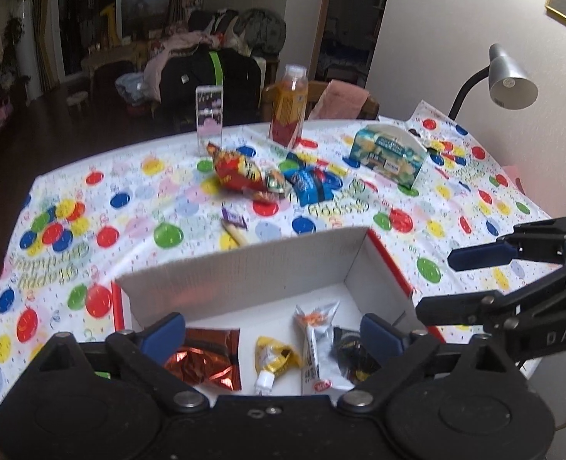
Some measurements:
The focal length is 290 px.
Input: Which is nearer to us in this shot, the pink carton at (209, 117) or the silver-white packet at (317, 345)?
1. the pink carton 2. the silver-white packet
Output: 2
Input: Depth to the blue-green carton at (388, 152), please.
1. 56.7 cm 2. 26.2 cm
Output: 1
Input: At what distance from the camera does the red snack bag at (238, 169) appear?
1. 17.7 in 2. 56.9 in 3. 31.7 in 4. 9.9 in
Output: 1
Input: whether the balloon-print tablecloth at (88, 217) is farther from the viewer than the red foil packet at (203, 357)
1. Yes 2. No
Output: 1
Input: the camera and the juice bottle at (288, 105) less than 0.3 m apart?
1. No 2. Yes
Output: 1
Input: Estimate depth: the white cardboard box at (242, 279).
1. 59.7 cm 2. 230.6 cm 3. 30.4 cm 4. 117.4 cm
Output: 3
